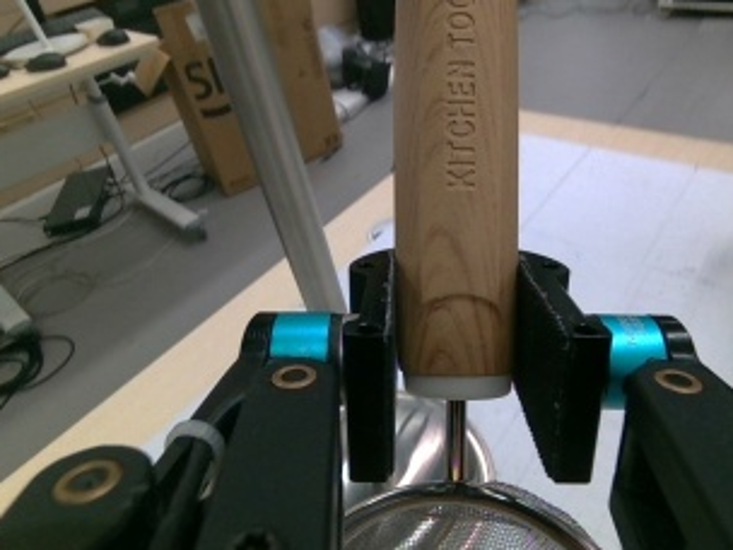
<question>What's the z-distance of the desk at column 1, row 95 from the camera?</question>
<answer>124.1 centimetres.</answer>
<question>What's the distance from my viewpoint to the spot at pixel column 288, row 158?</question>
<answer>19.2 centimetres.</answer>
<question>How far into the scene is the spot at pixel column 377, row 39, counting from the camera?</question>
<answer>288.3 centimetres.</answer>
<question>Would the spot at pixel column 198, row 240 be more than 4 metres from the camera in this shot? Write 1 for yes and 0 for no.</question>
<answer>0</answer>
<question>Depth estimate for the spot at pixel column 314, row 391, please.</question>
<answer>6.6 centimetres.</answer>
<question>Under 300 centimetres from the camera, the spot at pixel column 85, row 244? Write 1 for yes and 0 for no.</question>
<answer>1</answer>
